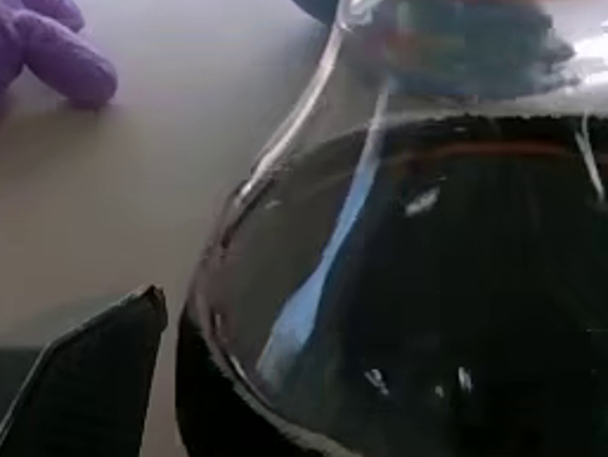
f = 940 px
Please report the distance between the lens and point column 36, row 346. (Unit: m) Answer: approx. 0.08 metres
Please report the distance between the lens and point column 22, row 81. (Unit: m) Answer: approx. 0.43 metres
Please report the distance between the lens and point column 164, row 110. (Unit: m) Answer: approx. 0.40 metres
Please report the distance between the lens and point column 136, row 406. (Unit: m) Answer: approx. 0.09 metres
